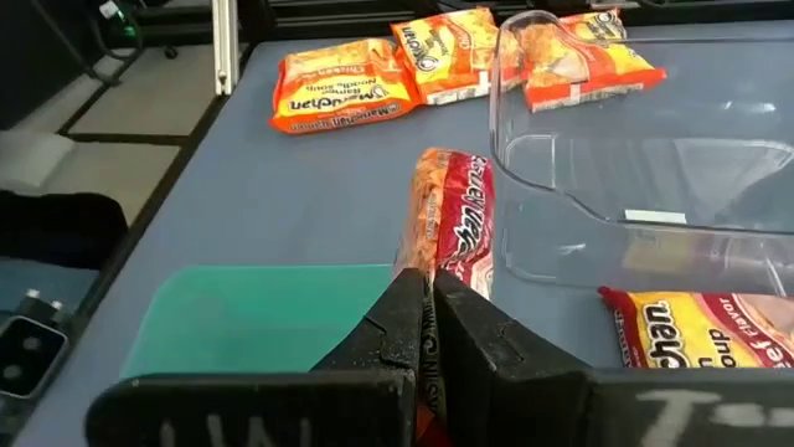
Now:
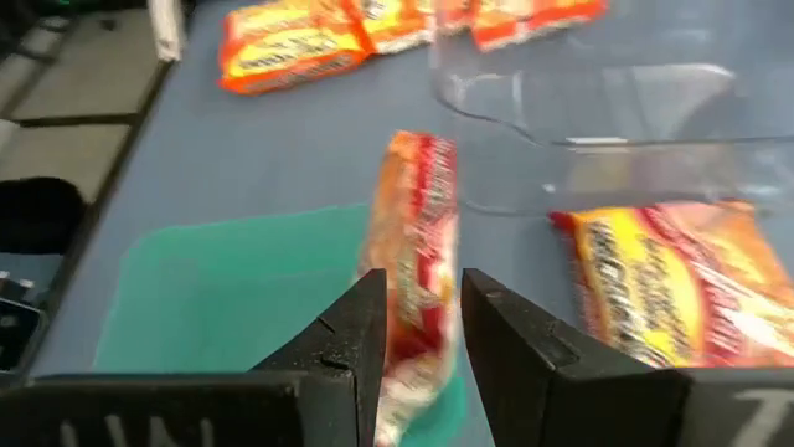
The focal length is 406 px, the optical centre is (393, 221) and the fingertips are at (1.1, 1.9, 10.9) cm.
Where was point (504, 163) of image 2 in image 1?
[550, 228]
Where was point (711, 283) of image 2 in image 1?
out of view
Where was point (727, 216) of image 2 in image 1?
out of view
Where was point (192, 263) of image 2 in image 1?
[220, 305]
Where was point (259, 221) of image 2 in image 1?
[292, 270]
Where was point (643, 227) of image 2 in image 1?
[708, 317]
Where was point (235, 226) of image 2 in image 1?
[266, 272]
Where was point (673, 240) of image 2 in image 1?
[744, 336]
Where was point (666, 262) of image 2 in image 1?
[736, 360]
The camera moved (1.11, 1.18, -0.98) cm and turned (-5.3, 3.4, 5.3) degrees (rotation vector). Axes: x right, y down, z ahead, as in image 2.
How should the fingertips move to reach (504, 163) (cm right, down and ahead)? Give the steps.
Same point in image 1: (550, 228)
Lens distortion: small
With the camera's turn undone = (550, 228) rotated by (5.3, -3.4, -5.3) degrees = (522, 177)
Parallax in x = 522 - 504 = 18 px
Pixels from centre = 522 - 393 = 129 px
Depth = (focal length × move right - pixels from centre × move ahead) / parallax = (406 × 1.11 - 129 × (-0.98)) / 18 = (450.66 - (-126.42)) / 18 = 577.08 / 18 = 32.1 cm
Right of the camera = (x - centre x) × depth / focal length = (504 - 393) × 32.1 / 406 = 8.8 cm
Down from the camera = (y - centre y) × depth / focal length = (163 - 221) × 32.1 / 406 = -4.6 cm
From the fingertips = (right, down, depth) - fingertips = (8.8, -4.6, 32.1) - (1.1, 1.9, 10.9) = (7.7, -6.5, 21.2) cm
Between the fingers? no
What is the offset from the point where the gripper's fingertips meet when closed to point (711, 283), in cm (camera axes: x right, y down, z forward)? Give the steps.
Same point in image 1: out of view, so can't triangulate
Estimated depth ≈ 21.2 cm
Right of the camera ≈ 16.9 cm
Down from the camera ≈ 3.3 cm
From the fingertips = (right, down, depth) - fingertips = (16.9, 3.3, 21.2) - (1.1, 1.9, 10.9) = (15.8, 1.4, 10.3) cm
Between the fingers? no
